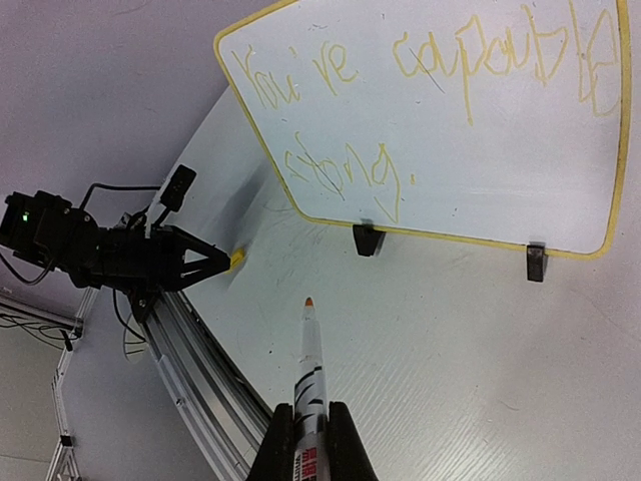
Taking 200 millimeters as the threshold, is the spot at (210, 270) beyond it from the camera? yes
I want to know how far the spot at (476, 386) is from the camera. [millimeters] 231 millimeters or so.
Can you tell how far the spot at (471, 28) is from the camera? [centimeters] I'd say 14.5 centimeters.
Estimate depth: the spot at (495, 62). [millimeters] I'd estimate 152 millimeters.
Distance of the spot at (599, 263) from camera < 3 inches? no
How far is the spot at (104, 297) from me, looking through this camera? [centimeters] The camera is 66.9 centimeters from the spot at (104, 297).
